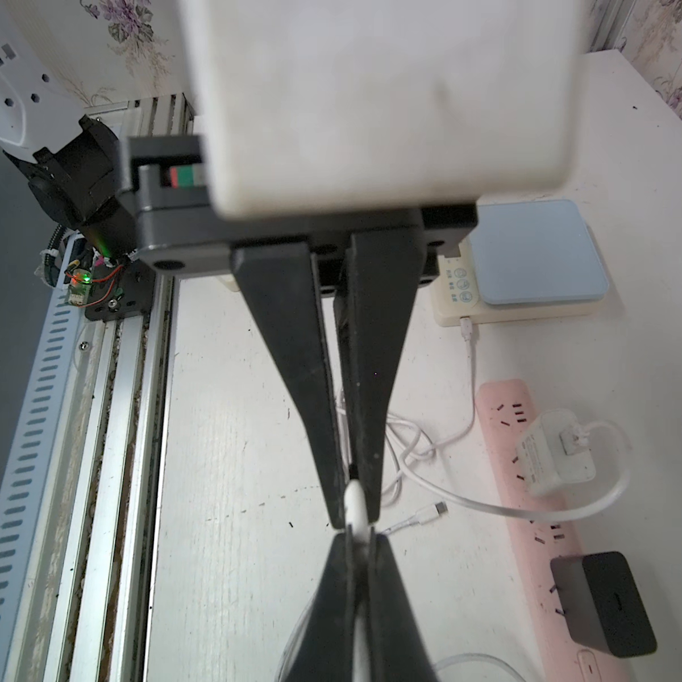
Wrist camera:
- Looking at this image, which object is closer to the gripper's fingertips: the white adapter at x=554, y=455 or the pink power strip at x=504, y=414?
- The white adapter.
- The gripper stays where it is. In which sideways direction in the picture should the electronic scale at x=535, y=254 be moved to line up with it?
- Left.
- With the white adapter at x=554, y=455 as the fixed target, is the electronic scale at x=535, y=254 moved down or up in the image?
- Down.
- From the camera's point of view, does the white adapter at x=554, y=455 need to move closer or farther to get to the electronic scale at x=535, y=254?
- Farther.
